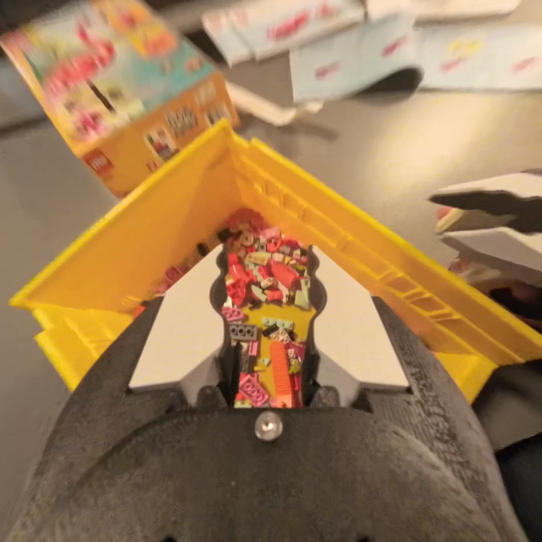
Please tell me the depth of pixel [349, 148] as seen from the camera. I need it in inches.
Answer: 11.9
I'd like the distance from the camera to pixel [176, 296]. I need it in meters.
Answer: 0.092
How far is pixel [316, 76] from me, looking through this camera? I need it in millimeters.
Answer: 343
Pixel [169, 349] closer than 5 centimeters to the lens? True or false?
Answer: False.
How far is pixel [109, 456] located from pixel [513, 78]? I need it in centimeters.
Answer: 54.8
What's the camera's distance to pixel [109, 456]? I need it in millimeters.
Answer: 47
